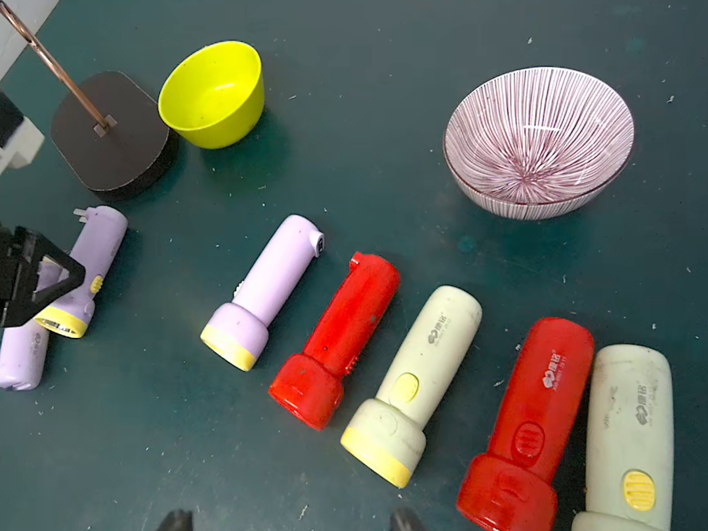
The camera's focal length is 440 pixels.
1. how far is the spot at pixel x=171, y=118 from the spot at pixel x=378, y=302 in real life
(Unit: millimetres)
288 millimetres
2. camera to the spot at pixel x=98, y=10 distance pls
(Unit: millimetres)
647 millimetres
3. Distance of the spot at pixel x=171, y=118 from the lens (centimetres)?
43.5 centimetres
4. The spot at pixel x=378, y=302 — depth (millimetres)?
318 millimetres
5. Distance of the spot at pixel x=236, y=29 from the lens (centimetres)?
54.4 centimetres
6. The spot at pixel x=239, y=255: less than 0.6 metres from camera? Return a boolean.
True
